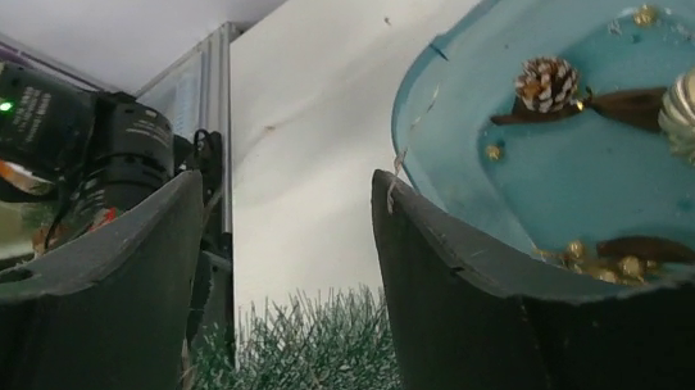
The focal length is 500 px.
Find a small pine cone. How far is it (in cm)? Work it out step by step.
Position in the image: (548, 82)
Endpoints: (547, 58), (547, 112)
Apparent size = 112 - 58 = 54 px
True size ≈ 4.2 cm
Depth = focal length * true size / apparent size = 500 * 4.2 / 54 = 38.9 cm
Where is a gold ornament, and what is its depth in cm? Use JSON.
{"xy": [645, 17], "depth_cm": 38.0}
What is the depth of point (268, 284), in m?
0.549
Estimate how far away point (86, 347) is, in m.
0.063
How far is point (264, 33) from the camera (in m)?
0.750
